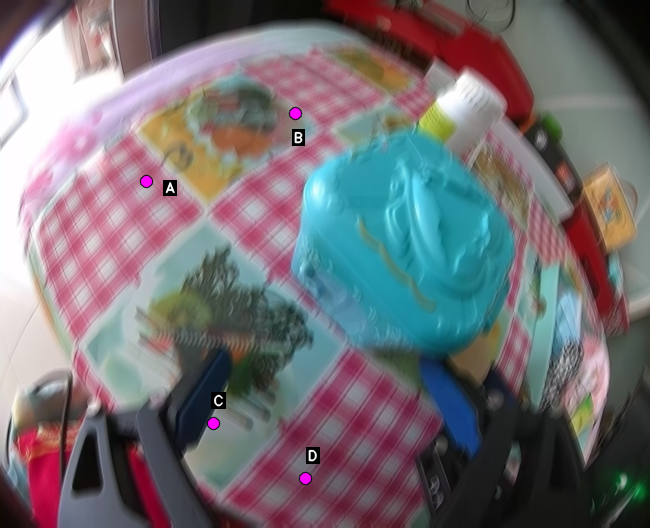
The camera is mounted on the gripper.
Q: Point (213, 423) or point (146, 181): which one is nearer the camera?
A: point (213, 423)
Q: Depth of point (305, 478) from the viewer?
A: 10.9 cm
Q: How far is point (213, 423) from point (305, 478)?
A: 6.1 cm
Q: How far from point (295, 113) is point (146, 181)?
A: 13.7 cm
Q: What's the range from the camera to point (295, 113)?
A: 18.5 cm
